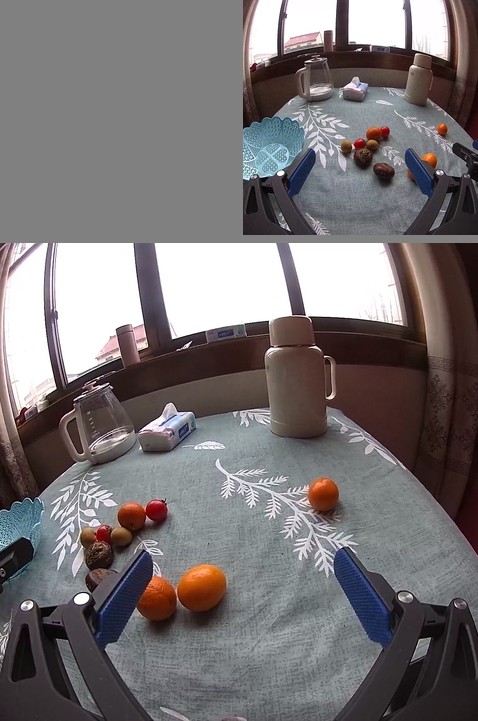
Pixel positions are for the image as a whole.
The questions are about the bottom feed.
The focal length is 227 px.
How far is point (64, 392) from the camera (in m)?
0.745
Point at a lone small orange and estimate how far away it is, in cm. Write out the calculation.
Pixel: (322, 493)
Endpoints: (314, 478), (331, 510)
Span in pixels = √((331 − 314)² + (510 − 478)²) = 36 px
Real span ≈ 4.1 cm
Depth = focal length × real span / span in pixels = 227 × 4.1 / 36 = 25.9 cm
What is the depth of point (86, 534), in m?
0.250
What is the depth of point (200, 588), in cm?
16.6
